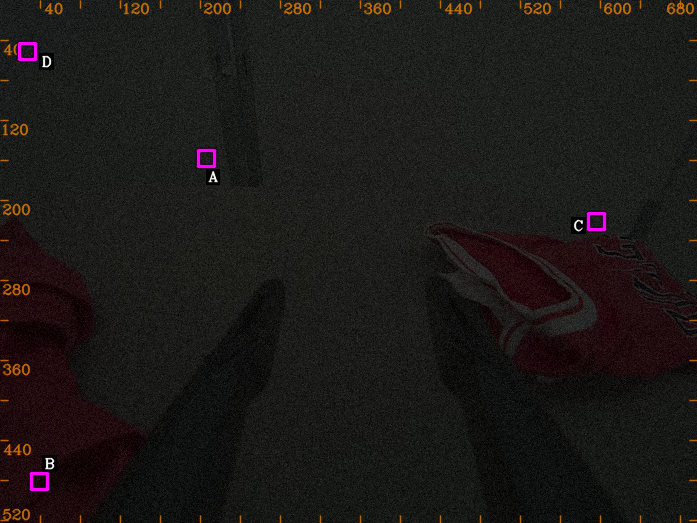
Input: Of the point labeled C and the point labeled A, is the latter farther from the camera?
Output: nope
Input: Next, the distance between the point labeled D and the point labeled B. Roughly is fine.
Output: roughly 87 centimetres
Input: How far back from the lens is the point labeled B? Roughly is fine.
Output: roughly 14 centimetres
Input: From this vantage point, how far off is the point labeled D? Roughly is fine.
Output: roughly 64 centimetres
